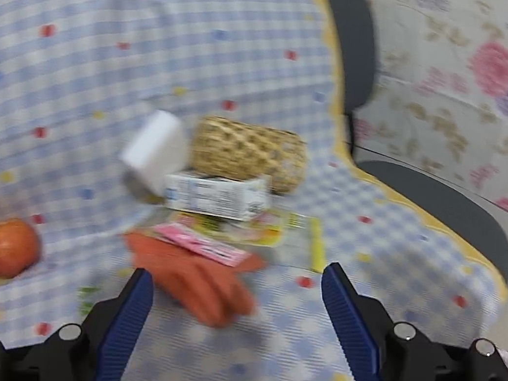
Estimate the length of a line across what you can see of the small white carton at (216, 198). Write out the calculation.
True span ~ 4.3 cm
Endpoints: (216, 216), (218, 177)
Span in the image = sqrt((218 - 216)**2 + (216 - 177)**2) = 39 px
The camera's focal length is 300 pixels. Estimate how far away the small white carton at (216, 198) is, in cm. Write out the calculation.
Depth = focal length * true span / span in the image = 300 * 4.3 / 39 = 33.1 cm
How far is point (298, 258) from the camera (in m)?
0.302
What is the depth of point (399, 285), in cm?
27.0
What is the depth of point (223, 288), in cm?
22.7
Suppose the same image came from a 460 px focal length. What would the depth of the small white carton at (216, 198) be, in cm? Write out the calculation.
Depth = focal length * true span / span in the image = 460 * 4.3 / 39 = 50.7 cm
